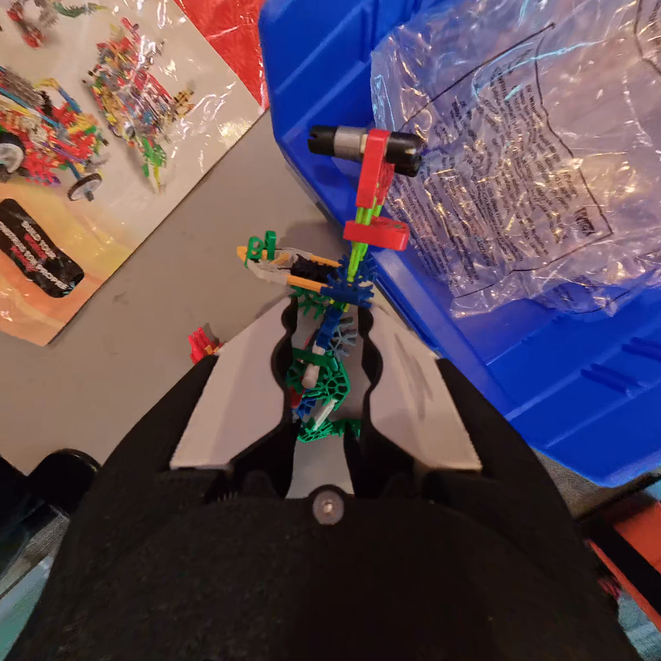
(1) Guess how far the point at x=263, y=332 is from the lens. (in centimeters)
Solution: About 10.6 cm.
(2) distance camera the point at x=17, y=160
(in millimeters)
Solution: The point at x=17, y=160 sits about 187 mm away.
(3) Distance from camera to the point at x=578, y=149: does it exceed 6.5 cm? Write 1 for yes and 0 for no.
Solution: 1
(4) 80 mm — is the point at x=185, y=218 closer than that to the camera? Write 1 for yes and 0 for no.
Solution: 0
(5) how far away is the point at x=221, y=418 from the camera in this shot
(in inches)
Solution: The depth is 2.9 in.
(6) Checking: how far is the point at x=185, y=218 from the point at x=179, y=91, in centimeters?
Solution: My estimate is 7.6 cm.
